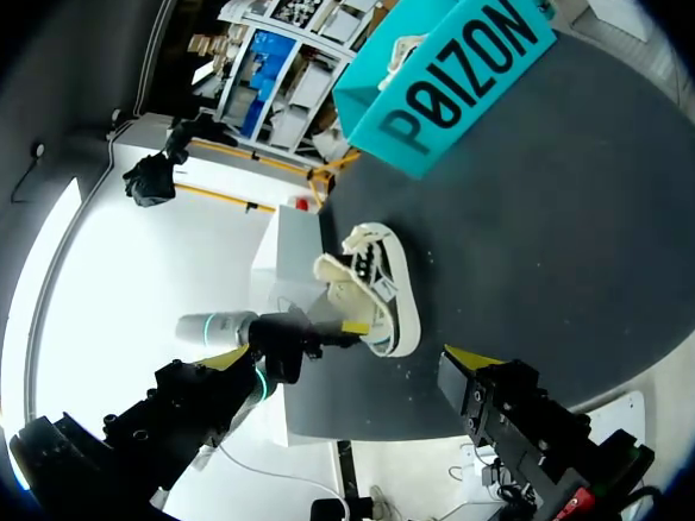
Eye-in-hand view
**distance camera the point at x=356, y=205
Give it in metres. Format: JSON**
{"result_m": 0.619}

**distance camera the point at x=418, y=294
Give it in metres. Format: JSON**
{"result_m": 0.378}

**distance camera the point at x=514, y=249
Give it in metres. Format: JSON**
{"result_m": 0.251}

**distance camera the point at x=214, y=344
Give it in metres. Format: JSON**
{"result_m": 0.372}

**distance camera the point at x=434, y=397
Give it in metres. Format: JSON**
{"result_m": 0.298}

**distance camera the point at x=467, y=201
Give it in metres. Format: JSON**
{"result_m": 0.327}

